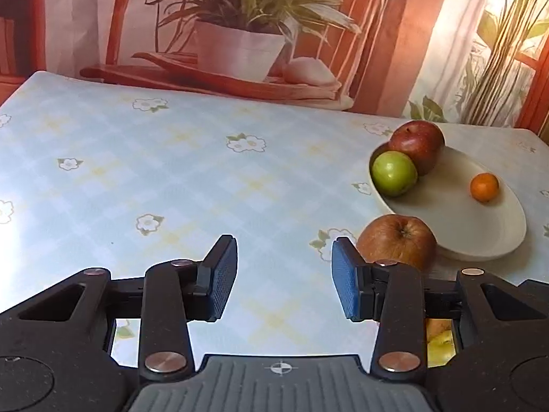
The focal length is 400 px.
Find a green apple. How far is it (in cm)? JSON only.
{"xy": [394, 171], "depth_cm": 38.4}
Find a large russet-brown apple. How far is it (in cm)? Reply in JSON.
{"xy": [421, 140], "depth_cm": 41.1}
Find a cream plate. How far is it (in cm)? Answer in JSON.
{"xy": [471, 231], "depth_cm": 37.9}
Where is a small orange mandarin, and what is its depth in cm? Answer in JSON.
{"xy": [482, 186], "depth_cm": 41.5}
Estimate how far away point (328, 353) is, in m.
0.24
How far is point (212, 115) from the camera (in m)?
0.48
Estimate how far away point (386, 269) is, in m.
0.10
